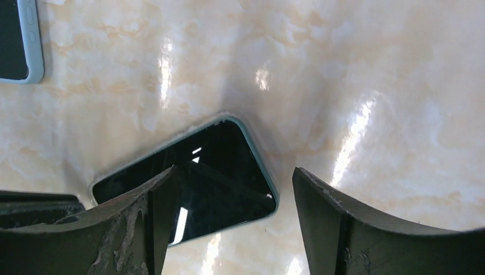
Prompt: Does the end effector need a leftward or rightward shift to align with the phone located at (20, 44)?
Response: Looks like left.

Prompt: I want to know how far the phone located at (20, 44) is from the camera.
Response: Estimated at 17.6 cm.

